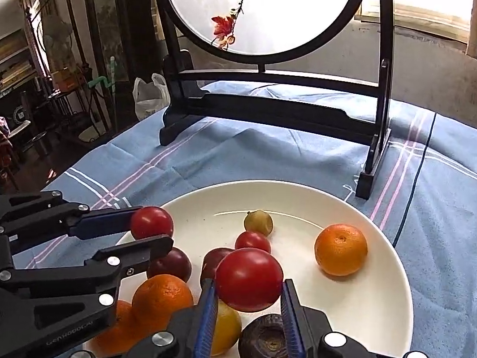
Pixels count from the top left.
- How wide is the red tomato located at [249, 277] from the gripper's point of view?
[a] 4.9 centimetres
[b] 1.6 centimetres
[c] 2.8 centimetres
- c
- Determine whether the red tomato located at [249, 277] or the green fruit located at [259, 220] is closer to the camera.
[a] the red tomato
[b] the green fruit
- a
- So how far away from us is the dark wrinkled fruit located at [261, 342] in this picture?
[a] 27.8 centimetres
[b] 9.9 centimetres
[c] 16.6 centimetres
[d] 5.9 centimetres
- c
